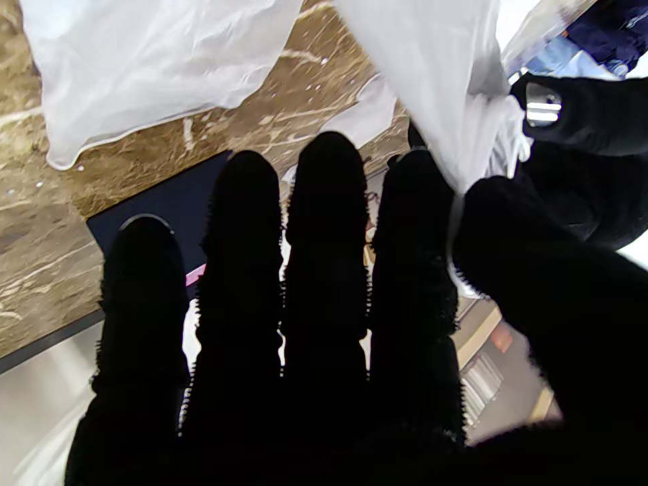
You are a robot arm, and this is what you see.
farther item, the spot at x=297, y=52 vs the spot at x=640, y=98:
The spot at x=297, y=52
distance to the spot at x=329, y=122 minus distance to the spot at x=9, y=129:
22.2 centimeters
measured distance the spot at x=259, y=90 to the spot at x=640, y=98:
21.6 centimeters
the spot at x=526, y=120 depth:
12.7 centimeters
